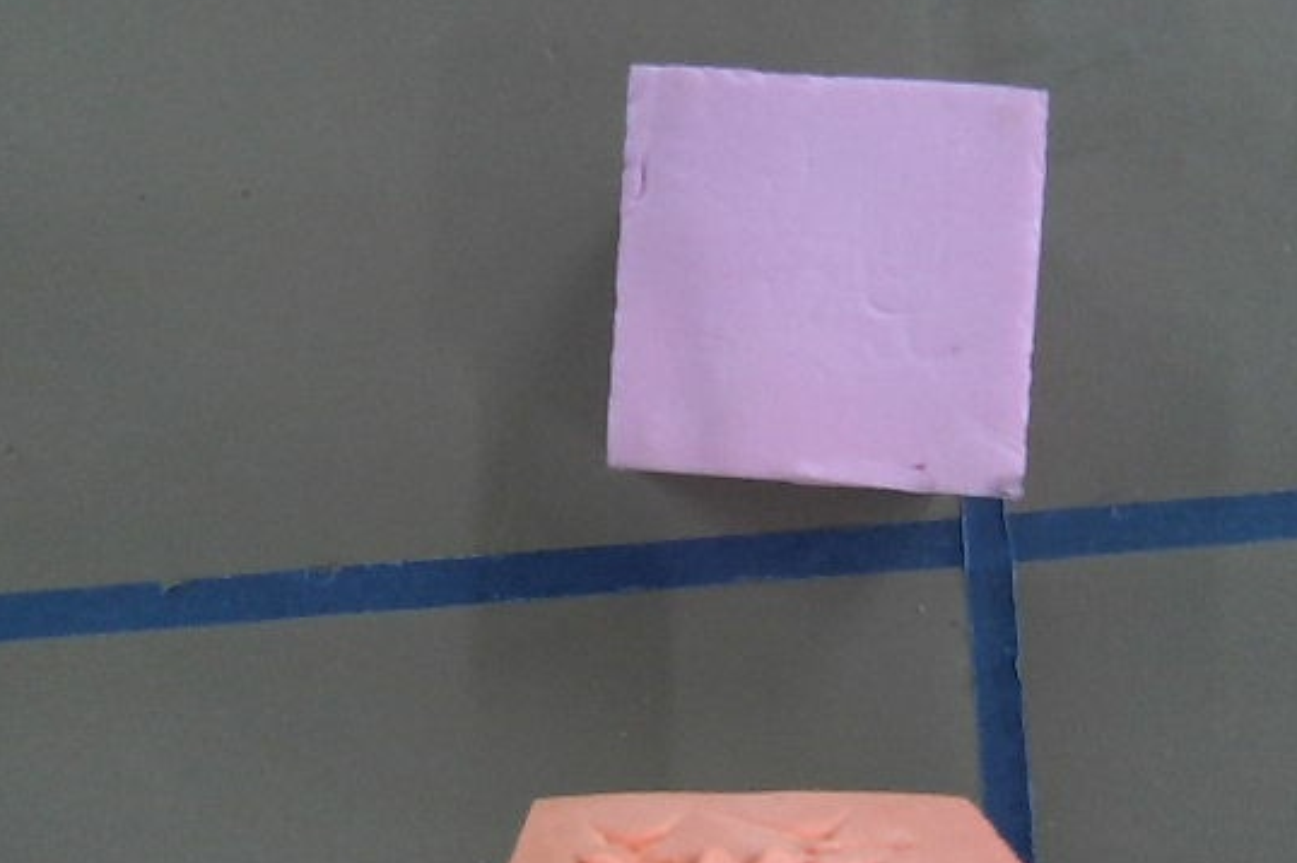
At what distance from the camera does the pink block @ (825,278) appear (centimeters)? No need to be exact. Approximately 16 centimeters.
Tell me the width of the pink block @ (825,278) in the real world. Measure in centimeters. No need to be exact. I'd estimate 6 centimeters.
